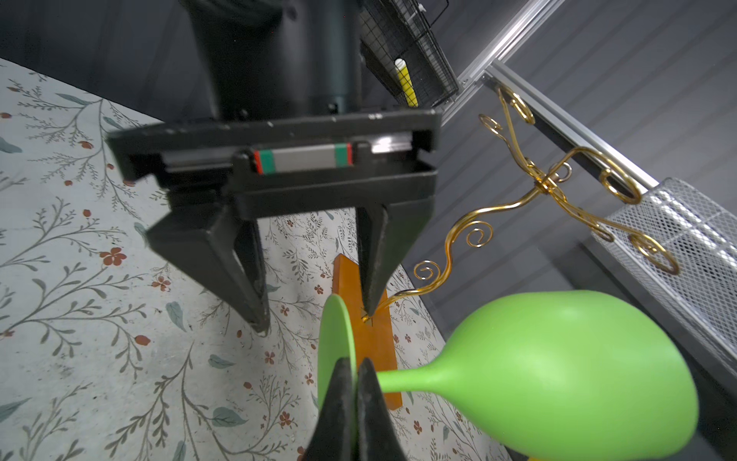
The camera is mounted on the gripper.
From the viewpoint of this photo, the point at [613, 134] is 500 mm away.
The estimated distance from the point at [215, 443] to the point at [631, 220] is 575 mm.
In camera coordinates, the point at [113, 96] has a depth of 389 mm.
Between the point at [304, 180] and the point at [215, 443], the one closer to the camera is the point at [304, 180].
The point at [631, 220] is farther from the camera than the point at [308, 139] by 300 mm.
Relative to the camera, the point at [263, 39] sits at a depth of 72 mm.
